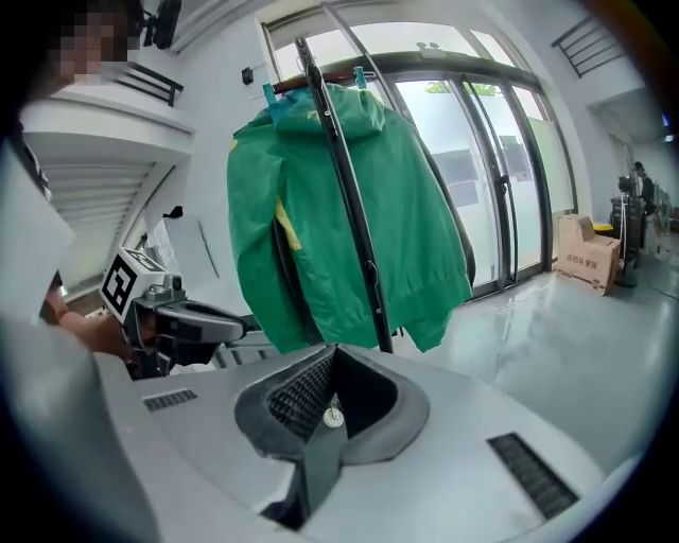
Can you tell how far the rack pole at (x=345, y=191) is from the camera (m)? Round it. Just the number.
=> 0.21
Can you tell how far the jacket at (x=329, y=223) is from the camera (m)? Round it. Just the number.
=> 0.33
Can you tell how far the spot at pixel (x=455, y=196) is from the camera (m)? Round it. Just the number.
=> 1.23
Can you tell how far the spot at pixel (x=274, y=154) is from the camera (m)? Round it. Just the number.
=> 0.27
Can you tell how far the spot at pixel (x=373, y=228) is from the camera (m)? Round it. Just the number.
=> 0.33
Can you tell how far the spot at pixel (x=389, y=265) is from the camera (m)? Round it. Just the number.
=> 0.34
